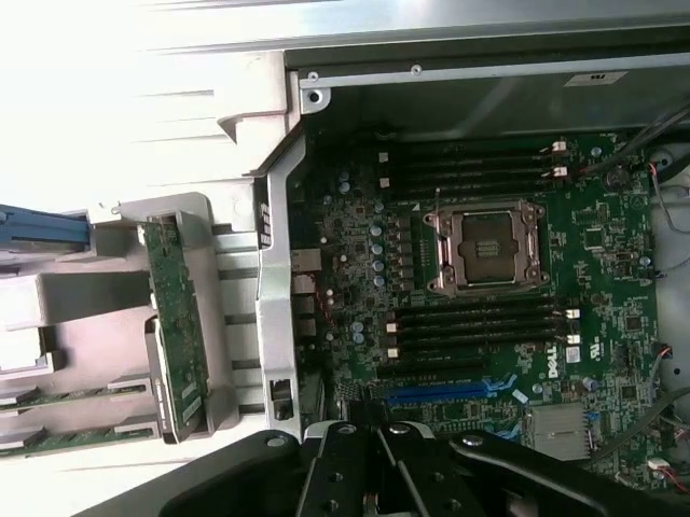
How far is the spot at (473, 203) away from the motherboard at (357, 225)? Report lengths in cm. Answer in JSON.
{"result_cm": 9.9}

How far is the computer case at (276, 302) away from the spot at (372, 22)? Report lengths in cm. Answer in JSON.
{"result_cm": 28.8}

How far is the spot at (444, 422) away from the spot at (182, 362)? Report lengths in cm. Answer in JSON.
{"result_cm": 21.6}

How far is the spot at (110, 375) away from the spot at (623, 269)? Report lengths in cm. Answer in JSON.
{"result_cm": 44.4}

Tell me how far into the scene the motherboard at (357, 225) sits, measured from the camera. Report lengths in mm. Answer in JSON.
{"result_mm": 353}

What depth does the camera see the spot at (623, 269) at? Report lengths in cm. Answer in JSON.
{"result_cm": 35.3}

